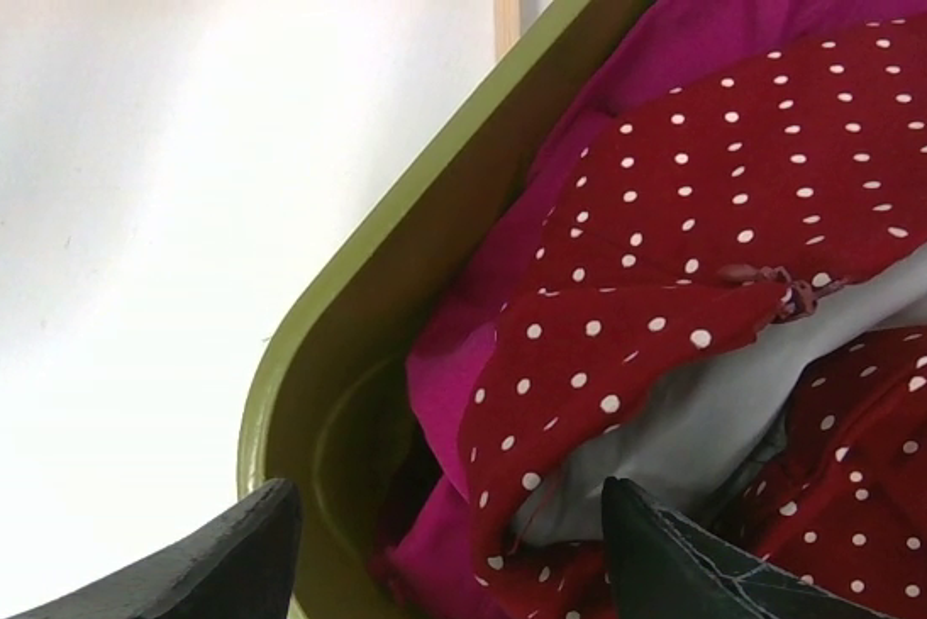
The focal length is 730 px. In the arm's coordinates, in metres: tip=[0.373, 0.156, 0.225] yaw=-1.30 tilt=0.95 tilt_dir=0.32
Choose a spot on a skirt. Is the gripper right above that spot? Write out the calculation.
Skirt: pixel (826, 204)
Where the gripper would land: (470, 480)
Error right in the image: about 0.081 m
Error up in the image: about 0.060 m
Image right, in the arm's axes = (cos(yaw), sin(yaw)) = (cos(-1.30), sin(-1.30)) = (0.267, -0.964)
Image up, in the arm's axes = (-sin(yaw), cos(yaw)) = (0.964, 0.267)
Move = error right * image right + error up * image up = 0.081 * (0.267, -0.964) + 0.060 * (0.964, 0.267) = (0.079, -0.062) m
Target = tip + move = (0.373, 0.156) + (0.079, -0.062) = (0.452, 0.094) m
Distance to move = sqrt(0.079^2 + (-0.062)^2) = 0.100 m
Lined up (within 0.02 m)? 0.100 >= 0.02, so no
